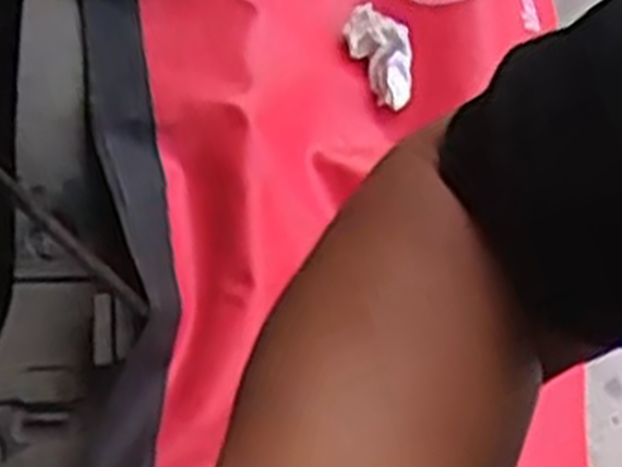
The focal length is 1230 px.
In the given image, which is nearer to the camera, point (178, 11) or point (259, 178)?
point (259, 178)

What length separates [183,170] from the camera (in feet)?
2.678

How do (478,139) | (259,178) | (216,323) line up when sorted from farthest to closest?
1. (259,178)
2. (216,323)
3. (478,139)

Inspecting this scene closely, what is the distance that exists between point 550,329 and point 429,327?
0.042 metres

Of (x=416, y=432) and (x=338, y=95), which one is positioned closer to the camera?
(x=416, y=432)

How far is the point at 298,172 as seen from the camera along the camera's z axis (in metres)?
0.832

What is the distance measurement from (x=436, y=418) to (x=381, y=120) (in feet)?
1.776

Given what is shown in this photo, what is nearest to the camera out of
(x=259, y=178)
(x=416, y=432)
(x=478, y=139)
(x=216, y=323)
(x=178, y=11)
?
(x=416, y=432)

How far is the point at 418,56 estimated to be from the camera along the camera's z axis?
87.2 centimetres

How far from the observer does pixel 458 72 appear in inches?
35.69

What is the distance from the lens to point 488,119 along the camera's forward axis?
37.7 cm

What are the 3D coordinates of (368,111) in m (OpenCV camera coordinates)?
(0.040, -0.085, 0.863)

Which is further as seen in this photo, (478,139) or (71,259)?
(71,259)

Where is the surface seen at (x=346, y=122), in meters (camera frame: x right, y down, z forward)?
(0.024, -0.076, 0.848)

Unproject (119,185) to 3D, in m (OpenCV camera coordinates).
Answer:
(-0.121, -0.030, 0.788)

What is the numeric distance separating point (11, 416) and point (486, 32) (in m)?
0.456

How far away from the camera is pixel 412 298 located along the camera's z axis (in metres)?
0.362

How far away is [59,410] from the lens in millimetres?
715

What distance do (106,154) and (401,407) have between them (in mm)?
473

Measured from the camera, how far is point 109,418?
28.50 inches

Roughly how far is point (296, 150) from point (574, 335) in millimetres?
476

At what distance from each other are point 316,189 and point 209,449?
20.8 centimetres

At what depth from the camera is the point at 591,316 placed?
1.230 ft
